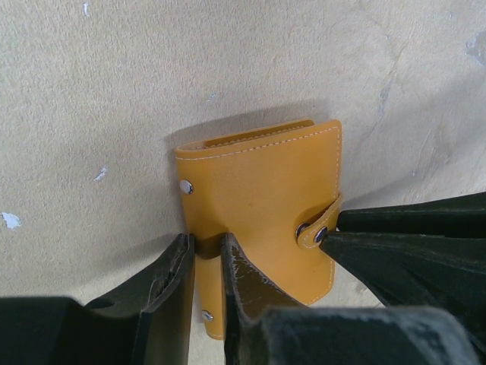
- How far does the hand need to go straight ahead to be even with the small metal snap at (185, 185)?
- Roughly 12 millimetres.
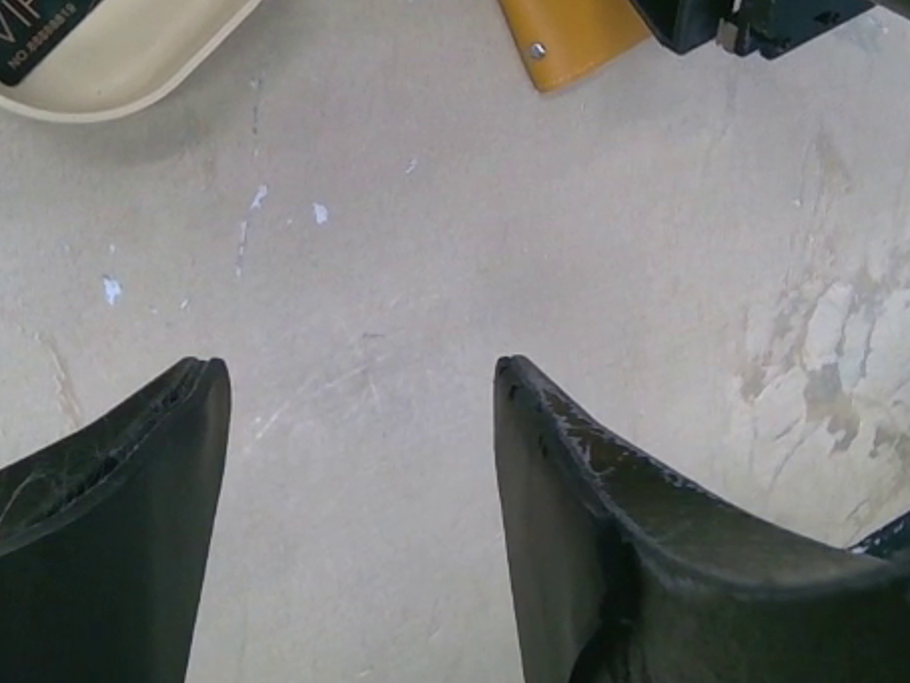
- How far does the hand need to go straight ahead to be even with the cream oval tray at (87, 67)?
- Roughly 127 millimetres.
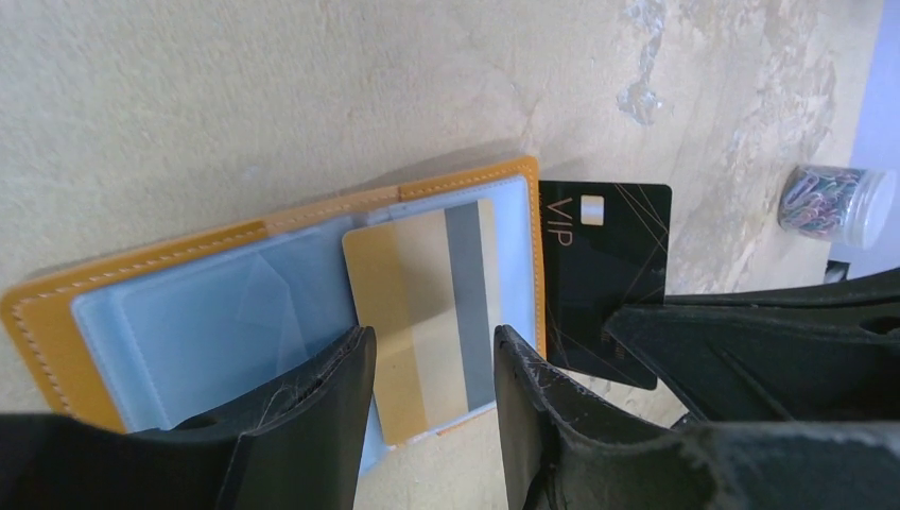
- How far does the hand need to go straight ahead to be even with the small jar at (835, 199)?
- Roughly 177 millimetres.
